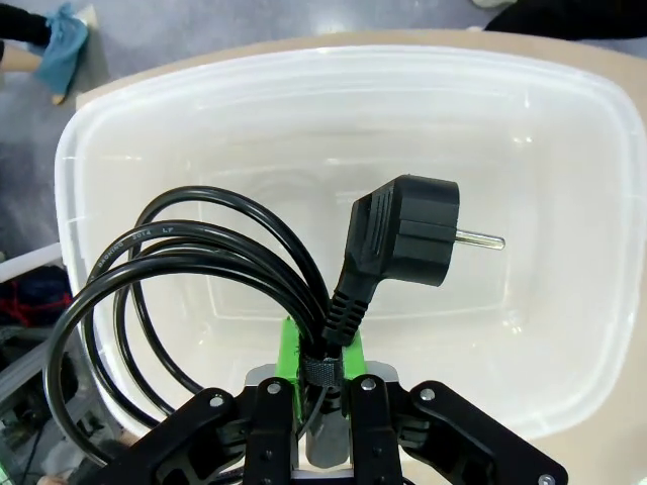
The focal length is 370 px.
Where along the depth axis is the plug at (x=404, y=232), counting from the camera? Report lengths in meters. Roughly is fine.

0.11

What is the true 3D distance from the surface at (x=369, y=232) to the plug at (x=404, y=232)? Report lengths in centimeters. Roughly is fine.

1

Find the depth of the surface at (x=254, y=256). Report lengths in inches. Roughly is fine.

5

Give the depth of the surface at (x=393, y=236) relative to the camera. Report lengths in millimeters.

107

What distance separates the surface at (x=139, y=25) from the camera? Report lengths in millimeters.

1051

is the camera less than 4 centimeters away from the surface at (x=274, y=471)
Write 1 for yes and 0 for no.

0

